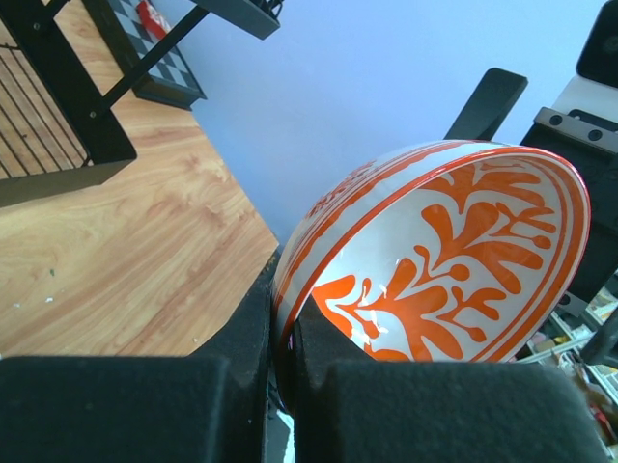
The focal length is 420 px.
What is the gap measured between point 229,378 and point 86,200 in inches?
16.61

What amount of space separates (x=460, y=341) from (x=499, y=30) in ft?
2.18

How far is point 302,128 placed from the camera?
2.498ft

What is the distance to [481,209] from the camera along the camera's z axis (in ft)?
0.52

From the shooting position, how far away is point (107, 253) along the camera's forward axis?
1.287ft

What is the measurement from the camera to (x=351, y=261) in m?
0.16

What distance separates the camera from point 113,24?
58.6cm

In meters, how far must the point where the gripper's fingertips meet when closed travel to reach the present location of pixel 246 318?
0.05

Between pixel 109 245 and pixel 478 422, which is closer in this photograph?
pixel 478 422

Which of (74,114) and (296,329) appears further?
(74,114)

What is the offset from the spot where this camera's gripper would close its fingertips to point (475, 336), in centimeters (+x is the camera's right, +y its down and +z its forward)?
(7.5, 2.1, 1.8)

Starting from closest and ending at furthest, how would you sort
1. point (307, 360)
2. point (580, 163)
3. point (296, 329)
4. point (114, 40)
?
point (307, 360) → point (296, 329) → point (580, 163) → point (114, 40)

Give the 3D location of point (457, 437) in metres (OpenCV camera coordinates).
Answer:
(0.011, 0.015, 0.031)

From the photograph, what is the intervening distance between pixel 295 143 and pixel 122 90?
42.5 centimetres

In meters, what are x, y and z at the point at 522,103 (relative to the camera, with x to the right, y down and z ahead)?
(0.347, -0.208, 0.698)

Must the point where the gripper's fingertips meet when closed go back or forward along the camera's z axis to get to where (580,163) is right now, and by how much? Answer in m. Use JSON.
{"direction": "forward", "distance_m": 0.079}

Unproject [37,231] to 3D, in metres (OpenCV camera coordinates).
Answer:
(-0.227, 0.000, 0.333)

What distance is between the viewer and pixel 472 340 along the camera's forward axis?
16.7 cm

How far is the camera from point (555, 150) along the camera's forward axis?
237 millimetres

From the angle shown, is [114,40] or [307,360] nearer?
[307,360]

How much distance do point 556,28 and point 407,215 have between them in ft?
2.23

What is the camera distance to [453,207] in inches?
6.22

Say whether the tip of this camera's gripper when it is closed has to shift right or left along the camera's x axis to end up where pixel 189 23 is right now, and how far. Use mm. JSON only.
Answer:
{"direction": "left", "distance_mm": 90}

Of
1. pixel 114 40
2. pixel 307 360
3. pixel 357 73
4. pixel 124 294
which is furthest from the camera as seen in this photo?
pixel 357 73

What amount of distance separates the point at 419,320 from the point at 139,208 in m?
0.39

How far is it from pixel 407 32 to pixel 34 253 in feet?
2.08

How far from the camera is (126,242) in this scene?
0.42m
